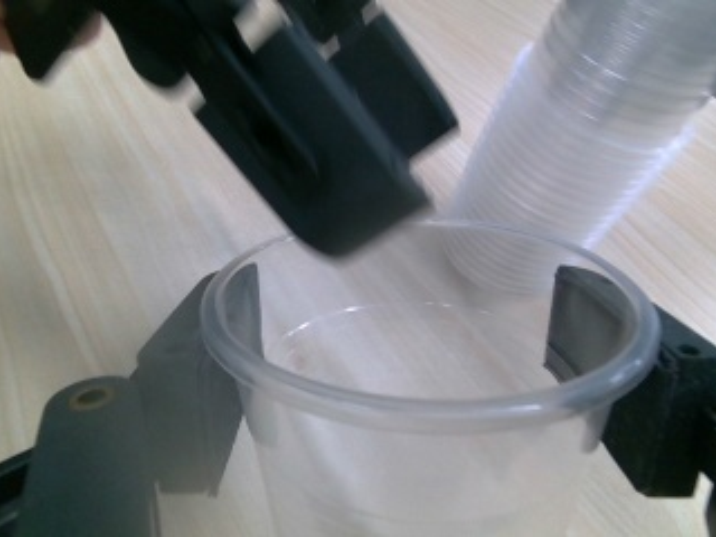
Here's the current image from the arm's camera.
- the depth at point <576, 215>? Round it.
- 19 centimetres
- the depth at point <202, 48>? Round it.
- 8 centimetres
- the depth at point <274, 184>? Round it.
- 8 centimetres
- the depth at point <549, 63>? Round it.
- 17 centimetres
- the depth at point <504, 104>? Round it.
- 19 centimetres
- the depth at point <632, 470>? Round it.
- 8 centimetres
